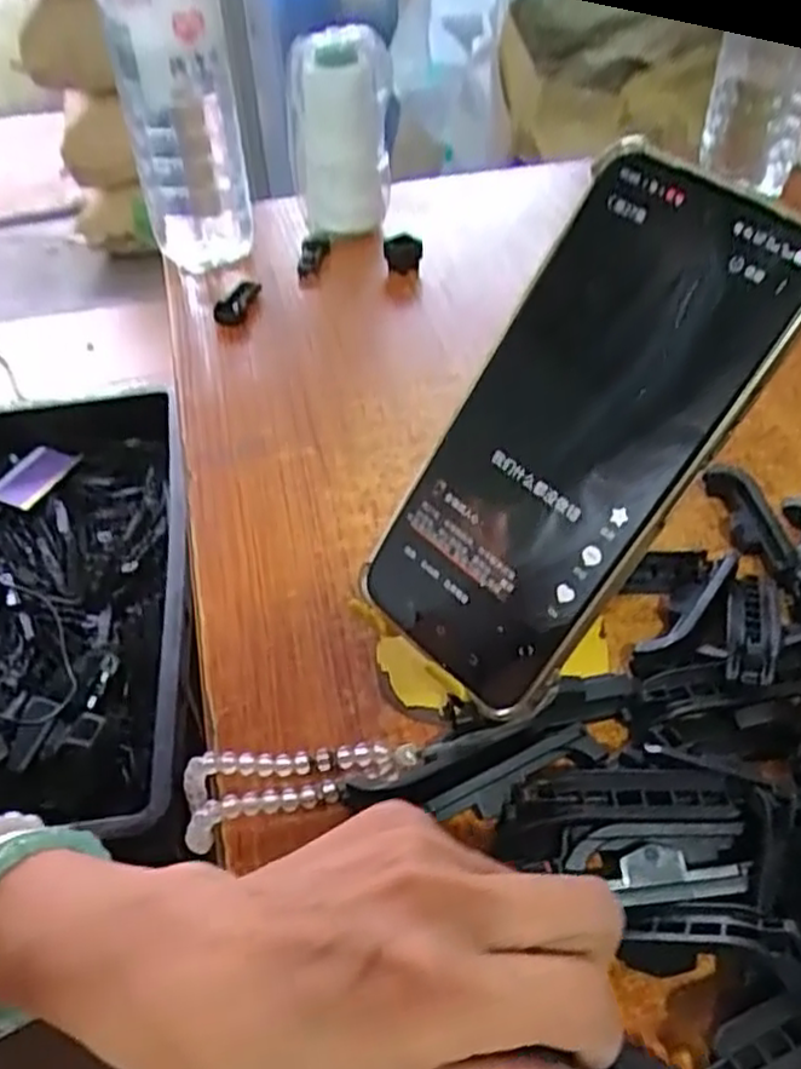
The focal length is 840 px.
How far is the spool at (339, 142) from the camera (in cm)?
56.7
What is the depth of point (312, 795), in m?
0.295
